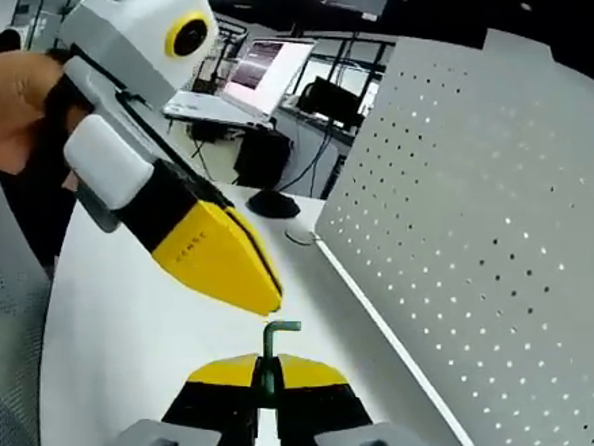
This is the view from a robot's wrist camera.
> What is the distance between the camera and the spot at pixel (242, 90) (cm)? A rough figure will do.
76 cm.
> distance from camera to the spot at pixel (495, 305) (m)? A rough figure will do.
0.23 m.
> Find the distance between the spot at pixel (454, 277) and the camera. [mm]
278 mm.
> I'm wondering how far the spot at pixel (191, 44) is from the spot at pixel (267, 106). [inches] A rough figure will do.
22 in.
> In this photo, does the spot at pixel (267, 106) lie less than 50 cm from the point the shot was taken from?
No.
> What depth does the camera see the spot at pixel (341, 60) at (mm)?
4624 mm.
